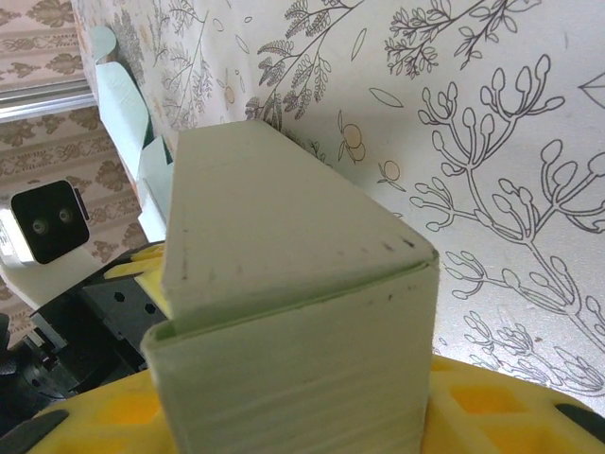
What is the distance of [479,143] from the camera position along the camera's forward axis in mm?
92

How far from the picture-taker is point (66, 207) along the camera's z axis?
22.1cm

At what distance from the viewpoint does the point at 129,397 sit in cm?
7.1

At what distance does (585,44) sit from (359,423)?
80 mm

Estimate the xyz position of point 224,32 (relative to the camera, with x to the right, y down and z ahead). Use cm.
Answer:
(-4.0, -9.5, 18.0)

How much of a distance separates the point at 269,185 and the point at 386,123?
4.9 cm

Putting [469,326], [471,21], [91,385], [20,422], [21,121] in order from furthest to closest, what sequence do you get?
[21,121]
[20,422]
[91,385]
[469,326]
[471,21]

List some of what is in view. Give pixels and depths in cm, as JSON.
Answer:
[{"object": "box", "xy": [285, 284], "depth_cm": 5.2}]

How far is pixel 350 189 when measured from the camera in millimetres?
83

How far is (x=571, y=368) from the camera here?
9.3 centimetres

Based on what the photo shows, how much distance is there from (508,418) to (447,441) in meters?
0.010

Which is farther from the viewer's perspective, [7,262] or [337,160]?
[7,262]

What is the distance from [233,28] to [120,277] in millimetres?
137

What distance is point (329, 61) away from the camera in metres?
0.127

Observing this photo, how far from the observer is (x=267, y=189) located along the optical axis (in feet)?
0.279

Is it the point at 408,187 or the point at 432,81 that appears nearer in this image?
the point at 432,81

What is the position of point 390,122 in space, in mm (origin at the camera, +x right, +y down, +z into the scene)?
(26, -32, 114)

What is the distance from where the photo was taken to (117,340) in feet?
0.699
